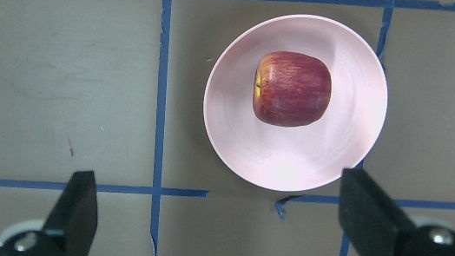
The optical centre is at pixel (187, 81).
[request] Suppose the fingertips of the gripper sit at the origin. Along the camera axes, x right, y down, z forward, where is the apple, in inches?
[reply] (3.3, -1.0, 8.5)
